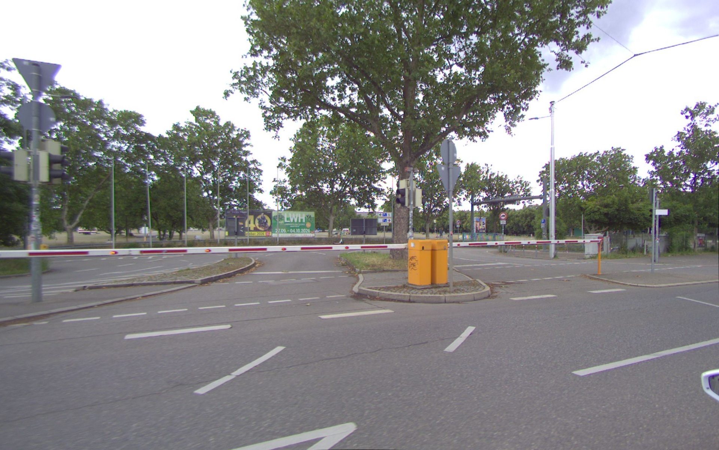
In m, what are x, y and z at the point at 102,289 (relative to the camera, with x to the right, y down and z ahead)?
(-6.12, 1.39, 8.69)

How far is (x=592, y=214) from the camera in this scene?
24767 mm

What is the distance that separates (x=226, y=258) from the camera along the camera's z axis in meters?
17.5

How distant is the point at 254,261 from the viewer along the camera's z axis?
17144 mm

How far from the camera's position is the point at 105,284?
371 inches

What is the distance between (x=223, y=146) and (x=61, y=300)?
108 ft

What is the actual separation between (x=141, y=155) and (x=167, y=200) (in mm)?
4779

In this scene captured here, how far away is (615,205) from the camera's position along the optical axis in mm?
24559

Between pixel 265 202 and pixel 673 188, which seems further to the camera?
pixel 265 202

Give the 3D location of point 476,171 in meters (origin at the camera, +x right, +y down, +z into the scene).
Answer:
(13.99, -6.61, 45.16)

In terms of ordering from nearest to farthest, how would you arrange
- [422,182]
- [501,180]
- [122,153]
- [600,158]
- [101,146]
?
[101,146] < [122,153] < [422,182] < [501,180] < [600,158]

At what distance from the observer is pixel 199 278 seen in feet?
34.9

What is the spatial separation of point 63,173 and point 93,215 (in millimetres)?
33418

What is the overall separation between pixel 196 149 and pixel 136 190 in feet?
22.5

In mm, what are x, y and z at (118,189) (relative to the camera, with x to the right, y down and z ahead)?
(-24487, -3673, 36983)

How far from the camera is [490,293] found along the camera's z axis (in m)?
8.92

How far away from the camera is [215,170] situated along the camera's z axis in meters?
38.6

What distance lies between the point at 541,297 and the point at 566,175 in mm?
56087

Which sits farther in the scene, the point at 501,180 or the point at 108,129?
the point at 501,180

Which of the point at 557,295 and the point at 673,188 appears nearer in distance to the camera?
the point at 557,295

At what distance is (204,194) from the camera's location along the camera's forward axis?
43.6m

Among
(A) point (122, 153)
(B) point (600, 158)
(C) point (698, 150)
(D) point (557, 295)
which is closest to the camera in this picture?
(D) point (557, 295)

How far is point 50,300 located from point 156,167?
1279 inches
